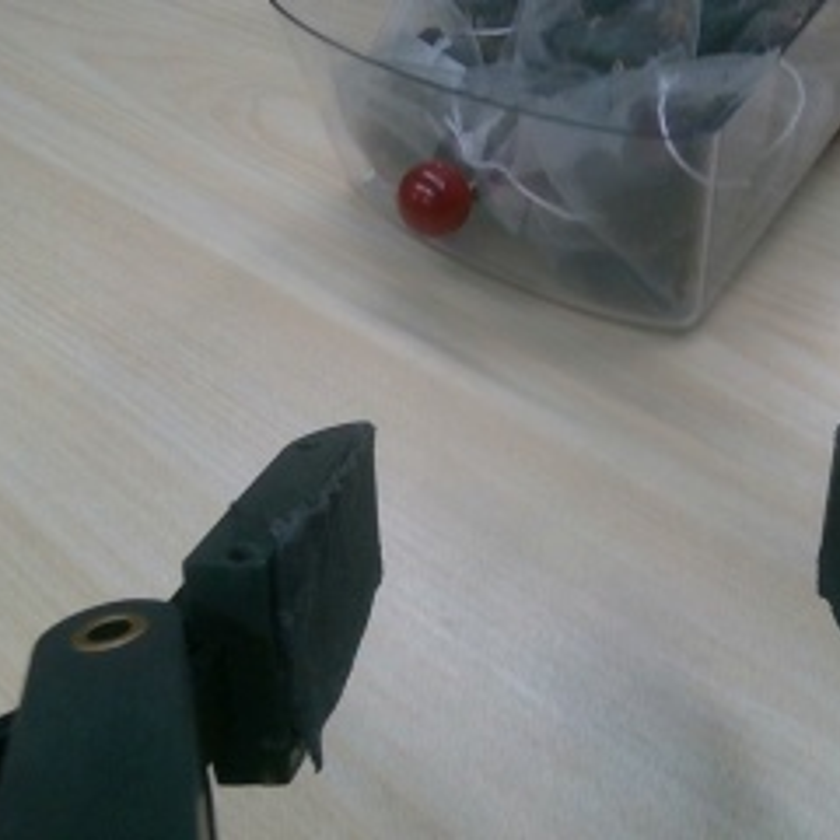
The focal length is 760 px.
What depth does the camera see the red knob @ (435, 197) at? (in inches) The red knob @ (435, 197) sits 6.8 in from the camera.
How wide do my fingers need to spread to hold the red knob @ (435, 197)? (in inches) The red knob @ (435, 197) is approximately 0.7 in in width.
